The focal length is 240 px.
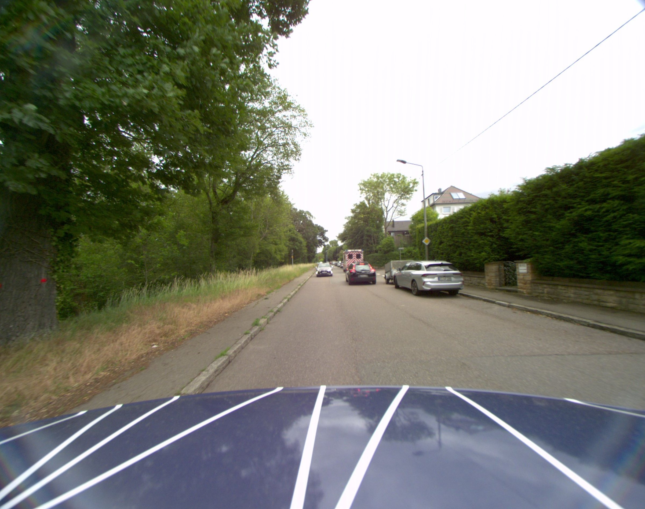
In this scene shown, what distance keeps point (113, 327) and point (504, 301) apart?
11.6m

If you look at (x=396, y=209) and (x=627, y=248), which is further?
(x=396, y=209)

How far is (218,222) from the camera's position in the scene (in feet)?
48.6

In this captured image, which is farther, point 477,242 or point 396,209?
point 396,209

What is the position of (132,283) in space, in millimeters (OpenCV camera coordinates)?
(-14794, 2296, 19104)

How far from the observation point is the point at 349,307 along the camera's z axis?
29.3 ft

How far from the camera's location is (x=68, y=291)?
5256 millimetres

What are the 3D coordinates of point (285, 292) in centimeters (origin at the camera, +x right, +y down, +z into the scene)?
(-197, 208, 1336)

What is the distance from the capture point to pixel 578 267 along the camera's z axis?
6.88 metres

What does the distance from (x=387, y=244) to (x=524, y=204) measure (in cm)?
2760

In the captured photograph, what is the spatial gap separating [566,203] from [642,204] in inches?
62.4

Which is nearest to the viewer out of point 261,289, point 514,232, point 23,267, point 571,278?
point 23,267

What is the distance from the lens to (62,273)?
16.8 feet

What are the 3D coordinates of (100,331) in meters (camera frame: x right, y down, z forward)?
(-4.88, 1.72, 5.36)

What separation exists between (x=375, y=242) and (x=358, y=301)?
32.9m

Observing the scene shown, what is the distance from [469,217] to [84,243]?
44.8 ft

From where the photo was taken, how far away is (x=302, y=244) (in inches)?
1951

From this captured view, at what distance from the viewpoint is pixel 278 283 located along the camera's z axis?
16098 millimetres

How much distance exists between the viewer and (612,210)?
19.5 feet

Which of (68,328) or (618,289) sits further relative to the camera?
(618,289)

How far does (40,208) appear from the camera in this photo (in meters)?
4.70

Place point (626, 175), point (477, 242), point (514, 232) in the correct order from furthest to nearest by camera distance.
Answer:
point (477, 242) → point (514, 232) → point (626, 175)

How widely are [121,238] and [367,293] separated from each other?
9.79 meters
